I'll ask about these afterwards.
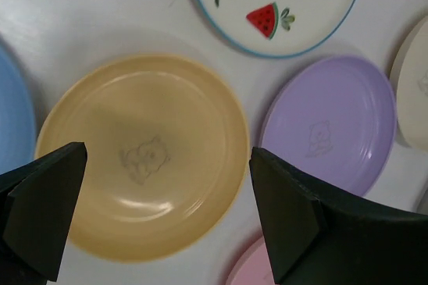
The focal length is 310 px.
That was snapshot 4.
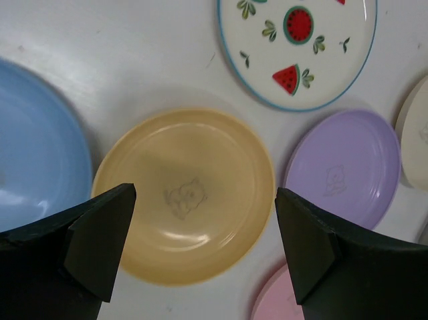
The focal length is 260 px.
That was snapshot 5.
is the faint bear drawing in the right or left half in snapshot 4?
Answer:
right
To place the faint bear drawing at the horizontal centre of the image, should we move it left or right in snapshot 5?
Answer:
left
